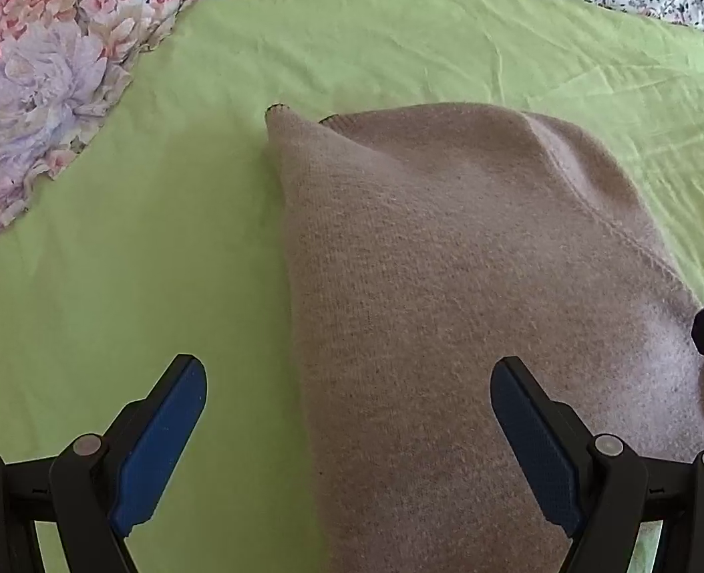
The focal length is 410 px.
Distance between point (478,312) and the green sheet at (102,281) please
Measure in centimetres.
24.5 cm

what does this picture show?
a piece of soft brownish knitted fabric lies on a light green cloth, with two gripper fingers in the foreground.

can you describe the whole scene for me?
a taupe knitted item is laid on a light green sheet, with a seam running down its right side. some ruffly pink and lilac floral fabric sits in the top left corner, and a bit of patterned fabric shows at the top right. black gripper fingers with blue pads reach in from the lower left and right.

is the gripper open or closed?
it's open

Looking at this photo, what's the depth of the point at (22,80) in centimetres?
28.4 cm

